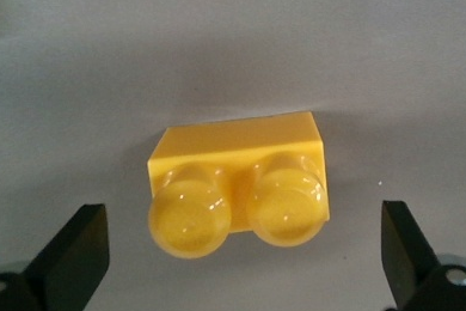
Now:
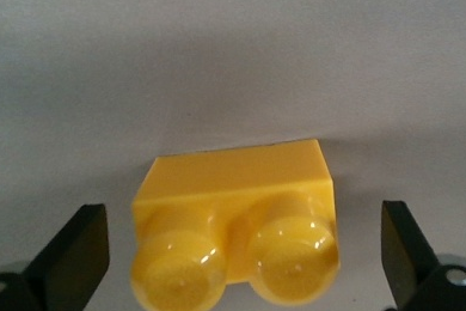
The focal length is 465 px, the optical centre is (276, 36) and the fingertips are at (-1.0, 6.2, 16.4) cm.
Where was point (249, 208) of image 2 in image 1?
[250, 165]
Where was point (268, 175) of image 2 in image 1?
[267, 138]
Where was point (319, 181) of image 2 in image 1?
[311, 142]
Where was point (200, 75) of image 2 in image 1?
[206, 54]
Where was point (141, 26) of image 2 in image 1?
[154, 10]
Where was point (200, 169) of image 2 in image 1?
[207, 135]
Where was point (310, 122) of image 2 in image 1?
[304, 96]
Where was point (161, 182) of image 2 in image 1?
[173, 145]
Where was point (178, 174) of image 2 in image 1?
[188, 139]
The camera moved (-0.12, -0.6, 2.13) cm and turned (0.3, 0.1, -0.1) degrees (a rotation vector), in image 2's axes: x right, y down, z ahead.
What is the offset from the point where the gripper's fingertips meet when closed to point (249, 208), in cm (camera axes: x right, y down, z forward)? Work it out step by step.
In image 1: (250, 165)
Lens distortion: small
Corrected for the turn = (250, 165) rotated by (-0.3, -0.1, 0.1) degrees = (249, 168)
Shift in y = 168 - 208 = -40 px
Pixels from centre = 168 - 36 = 132 px
Depth = (focal length * move down - pixels from centre * move ahead) / shift = (465 * (-0.6) - 132 * 2.13) / (-40) = (-279 - 281.16) / (-40) = -560.16 / (-40) = 14.0 cm
Right of the camera = (x - centre x) * depth / focal length = (249 - 276) * 14.0 / 465 = -0.8 cm
Down from the camera = (y - centre y) * depth / focal length = (208 - 36) * 14.0 / 465 = 5.2 cm
From the fingertips = (right, down, depth) - fingertips = (-0.8, 5.2, 14.0) - (-1.0, 6.2, 16.4) = (0.2, -1.0, -2.4) cm
Between the fingers? maybe
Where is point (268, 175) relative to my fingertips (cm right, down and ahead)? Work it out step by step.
In image 1: (267, 138)
Lens distortion: small
Corrected for the turn = (267, 138) rotated by (-0.3, -0.1, 0.1) degrees = (266, 141)
Shift in y = 141 - 175 = -34 px
Pixels from centre = 141 - 36 = 105 px
Depth = (focal length * move down - pixels from centre * move ahead) / shift = (465 * (-0.6) - 105 * 2.13) / (-34) = (-279 - 223.65) / (-34) = -502.65 / (-34) = 14.8 cm
Right of the camera = (x - centre x) * depth / focal length = (268 - 276) * 14.8 / 465 = -0.3 cm
Down from the camera = (y - centre y) * depth / focal length = (175 - 36) * 14.8 / 465 = 4.4 cm
From the fingertips = (right, down, depth) - fingertips = (-0.3, 4.4, 14.8) - (-1.0, 6.2, 16.4) = (0.7, -1.8, -1.6) cm
Between the fingers? no
